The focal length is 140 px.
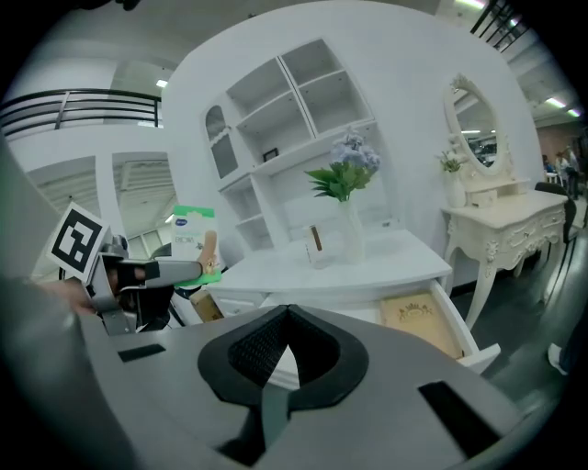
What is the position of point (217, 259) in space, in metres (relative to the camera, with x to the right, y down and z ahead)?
(-0.113, 0.034, 0.195)

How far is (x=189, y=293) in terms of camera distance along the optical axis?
2.843 ft

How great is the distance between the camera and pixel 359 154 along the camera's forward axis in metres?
0.286

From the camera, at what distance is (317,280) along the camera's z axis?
42.6cm

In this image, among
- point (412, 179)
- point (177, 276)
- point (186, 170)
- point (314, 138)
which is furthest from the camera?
point (186, 170)

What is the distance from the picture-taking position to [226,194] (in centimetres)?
89.2

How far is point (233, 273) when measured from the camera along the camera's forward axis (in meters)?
0.734

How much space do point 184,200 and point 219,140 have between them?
1144mm

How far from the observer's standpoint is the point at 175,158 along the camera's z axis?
133.2 cm

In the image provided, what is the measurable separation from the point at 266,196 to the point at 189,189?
3.886 feet

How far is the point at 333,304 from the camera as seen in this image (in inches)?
18.28

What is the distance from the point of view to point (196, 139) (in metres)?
1.123

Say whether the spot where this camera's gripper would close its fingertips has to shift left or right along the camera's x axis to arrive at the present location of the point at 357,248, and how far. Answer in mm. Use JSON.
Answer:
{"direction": "right", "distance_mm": 216}

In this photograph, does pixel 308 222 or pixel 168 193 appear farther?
pixel 168 193

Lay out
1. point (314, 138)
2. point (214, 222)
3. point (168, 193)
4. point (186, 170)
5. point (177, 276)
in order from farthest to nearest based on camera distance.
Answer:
1. point (168, 193)
2. point (186, 170)
3. point (314, 138)
4. point (214, 222)
5. point (177, 276)

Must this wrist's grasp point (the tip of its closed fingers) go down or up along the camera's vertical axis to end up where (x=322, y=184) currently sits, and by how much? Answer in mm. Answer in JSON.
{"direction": "up", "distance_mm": 210}

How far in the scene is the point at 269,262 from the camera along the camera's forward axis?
2.416ft

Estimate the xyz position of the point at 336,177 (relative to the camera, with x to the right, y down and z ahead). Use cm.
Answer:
(12.4, -16.3, 35.4)

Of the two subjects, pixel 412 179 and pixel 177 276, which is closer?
pixel 177 276

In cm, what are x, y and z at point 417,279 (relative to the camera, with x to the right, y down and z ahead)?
(32.0, 10.9, 27.3)

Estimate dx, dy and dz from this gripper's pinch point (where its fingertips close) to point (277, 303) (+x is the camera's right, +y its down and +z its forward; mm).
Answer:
(-49, 220, 428)

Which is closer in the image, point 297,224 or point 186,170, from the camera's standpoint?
point 297,224

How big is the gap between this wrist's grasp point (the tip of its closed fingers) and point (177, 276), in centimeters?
13.8

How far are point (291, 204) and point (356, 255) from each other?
2.156 feet

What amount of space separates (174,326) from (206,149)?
4.283 feet

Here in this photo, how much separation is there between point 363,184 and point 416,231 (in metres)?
0.703

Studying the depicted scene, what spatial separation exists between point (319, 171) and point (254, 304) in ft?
1.822
